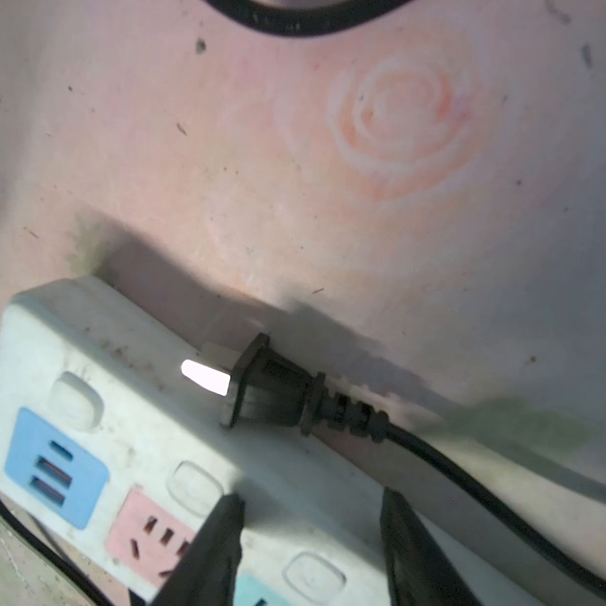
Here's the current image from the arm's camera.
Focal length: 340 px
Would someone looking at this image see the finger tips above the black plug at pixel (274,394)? no
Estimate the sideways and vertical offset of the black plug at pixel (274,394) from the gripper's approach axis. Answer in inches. 0.3 inches to the left and 1.1 inches up
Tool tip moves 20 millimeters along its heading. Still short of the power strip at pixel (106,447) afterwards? no
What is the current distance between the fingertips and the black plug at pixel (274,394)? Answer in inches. 1.2 inches
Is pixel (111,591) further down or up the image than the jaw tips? down
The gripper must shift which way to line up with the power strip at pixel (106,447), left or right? left
